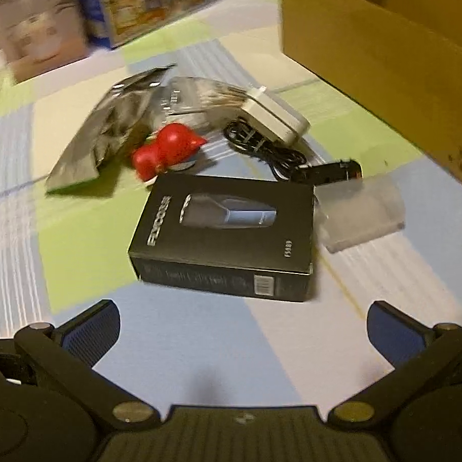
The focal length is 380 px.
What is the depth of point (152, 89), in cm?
40.1
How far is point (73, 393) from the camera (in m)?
0.063
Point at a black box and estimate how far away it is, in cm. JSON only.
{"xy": [224, 235], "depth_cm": 26.3}
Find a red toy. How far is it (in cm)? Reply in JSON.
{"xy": [177, 141], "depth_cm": 34.5}
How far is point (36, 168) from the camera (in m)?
0.388
